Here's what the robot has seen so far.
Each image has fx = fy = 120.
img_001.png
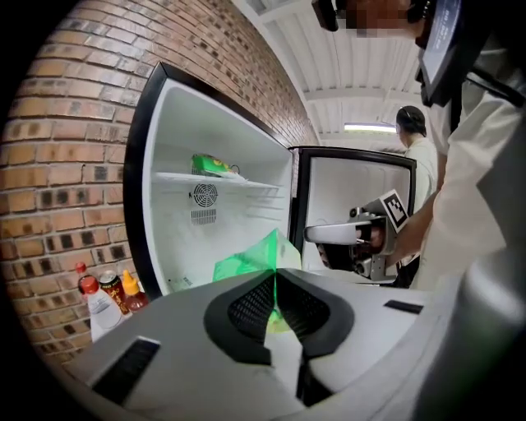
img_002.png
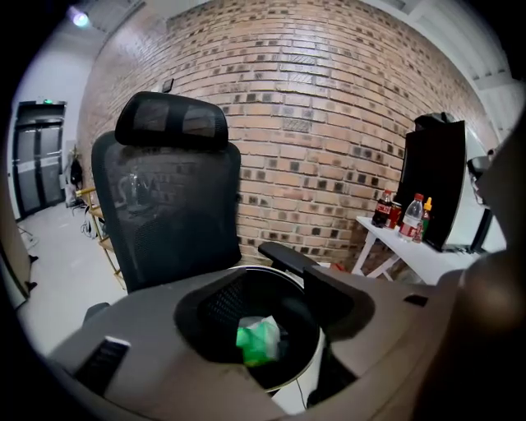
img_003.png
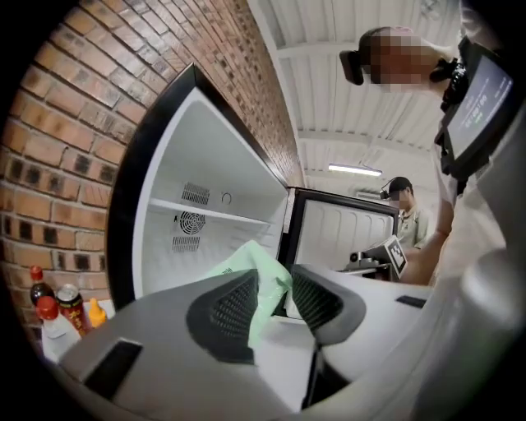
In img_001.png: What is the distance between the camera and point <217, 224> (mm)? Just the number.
421
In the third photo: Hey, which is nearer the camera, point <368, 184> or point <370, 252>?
point <370, 252>
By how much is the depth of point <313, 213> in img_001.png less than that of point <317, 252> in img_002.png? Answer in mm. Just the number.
258
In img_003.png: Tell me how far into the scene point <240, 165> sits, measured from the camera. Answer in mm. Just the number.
239
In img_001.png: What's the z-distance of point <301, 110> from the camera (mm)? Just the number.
1535
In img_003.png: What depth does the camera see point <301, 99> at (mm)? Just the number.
1523
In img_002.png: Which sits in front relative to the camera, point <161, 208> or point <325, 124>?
point <161, 208>
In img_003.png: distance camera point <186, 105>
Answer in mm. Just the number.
84
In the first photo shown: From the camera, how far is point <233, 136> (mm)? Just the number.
257
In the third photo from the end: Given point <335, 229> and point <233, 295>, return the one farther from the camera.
point <335, 229>
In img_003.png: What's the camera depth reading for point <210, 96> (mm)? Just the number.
102
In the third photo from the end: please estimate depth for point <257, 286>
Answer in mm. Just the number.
77
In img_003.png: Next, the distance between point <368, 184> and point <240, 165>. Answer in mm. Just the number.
3871
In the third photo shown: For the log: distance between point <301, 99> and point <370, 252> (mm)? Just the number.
2183
